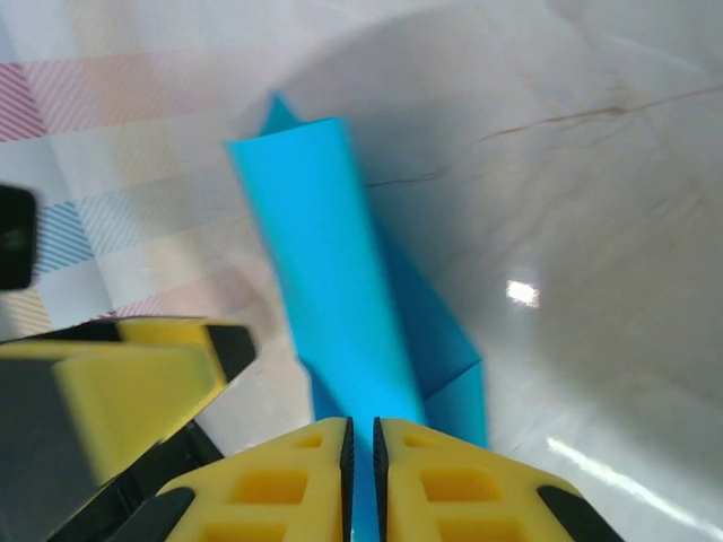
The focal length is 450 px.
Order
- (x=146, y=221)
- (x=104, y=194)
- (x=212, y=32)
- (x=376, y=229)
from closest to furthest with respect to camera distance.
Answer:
(x=376, y=229), (x=212, y=32), (x=146, y=221), (x=104, y=194)

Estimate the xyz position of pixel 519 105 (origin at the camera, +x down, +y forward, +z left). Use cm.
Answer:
(-3.0, 7.9, -2.9)

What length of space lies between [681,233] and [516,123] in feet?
0.106

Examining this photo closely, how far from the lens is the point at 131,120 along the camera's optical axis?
25.4cm

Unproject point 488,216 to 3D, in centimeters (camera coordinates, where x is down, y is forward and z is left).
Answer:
(-1.2, 9.2, -2.8)

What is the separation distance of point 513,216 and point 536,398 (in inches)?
1.67

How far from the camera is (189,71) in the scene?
17.5cm

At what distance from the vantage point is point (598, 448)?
0.092 meters

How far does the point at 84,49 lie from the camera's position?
0.276m

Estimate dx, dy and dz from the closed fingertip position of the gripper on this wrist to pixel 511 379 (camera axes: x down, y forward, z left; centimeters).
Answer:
(-1.0, 1.1, -3.5)

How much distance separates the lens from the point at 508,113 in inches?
3.19

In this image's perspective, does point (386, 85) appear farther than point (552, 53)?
Yes

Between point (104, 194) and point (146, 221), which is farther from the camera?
point (104, 194)

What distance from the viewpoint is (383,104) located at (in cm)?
10.4

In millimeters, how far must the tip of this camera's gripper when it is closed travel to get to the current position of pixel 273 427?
177

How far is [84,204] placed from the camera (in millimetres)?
496

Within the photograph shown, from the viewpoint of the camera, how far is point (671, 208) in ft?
0.219

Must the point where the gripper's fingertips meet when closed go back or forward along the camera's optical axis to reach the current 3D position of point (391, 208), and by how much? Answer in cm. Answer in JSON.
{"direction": "forward", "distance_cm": 2.1}

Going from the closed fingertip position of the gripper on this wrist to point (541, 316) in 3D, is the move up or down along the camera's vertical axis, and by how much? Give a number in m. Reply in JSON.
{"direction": "up", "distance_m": 0.026}

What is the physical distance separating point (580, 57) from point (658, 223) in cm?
2.9

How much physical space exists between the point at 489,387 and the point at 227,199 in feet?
0.439

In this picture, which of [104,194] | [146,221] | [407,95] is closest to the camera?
[407,95]

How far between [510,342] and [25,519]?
5.23 inches

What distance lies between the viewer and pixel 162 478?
1.374 feet

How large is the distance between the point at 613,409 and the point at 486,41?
2.91 inches

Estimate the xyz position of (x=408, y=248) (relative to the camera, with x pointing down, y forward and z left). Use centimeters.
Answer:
(-0.6, 11.5, -1.3)

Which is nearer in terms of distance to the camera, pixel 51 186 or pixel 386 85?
pixel 386 85
